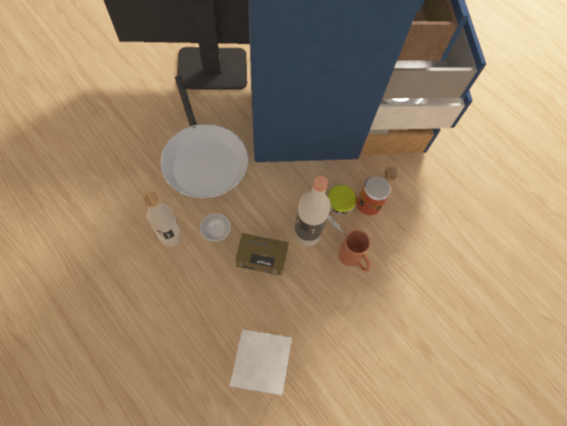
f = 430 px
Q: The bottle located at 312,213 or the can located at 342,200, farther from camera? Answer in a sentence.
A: Given the bottle located at 312,213 and the can located at 342,200, the farther one from the lens is the can.
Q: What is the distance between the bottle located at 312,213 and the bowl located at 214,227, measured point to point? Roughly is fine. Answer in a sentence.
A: The bottle located at 312,213 and the bowl located at 214,227 are 32 cm apart.
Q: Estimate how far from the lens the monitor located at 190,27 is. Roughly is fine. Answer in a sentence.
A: The picture puts the monitor located at 190,27 at a depth of 126 cm.
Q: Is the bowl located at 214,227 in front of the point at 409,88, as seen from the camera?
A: no
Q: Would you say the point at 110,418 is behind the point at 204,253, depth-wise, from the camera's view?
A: no
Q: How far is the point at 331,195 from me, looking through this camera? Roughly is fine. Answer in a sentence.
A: The estimated depth of the point at 331,195 from the camera is 121 cm.
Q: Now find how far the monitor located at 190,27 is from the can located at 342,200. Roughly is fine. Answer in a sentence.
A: As the crow flies, the can located at 342,200 to the monitor located at 190,27 is 66 cm.
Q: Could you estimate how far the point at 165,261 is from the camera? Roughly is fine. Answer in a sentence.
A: Relative to the camera, the point at 165,261 sits at a depth of 115 cm.
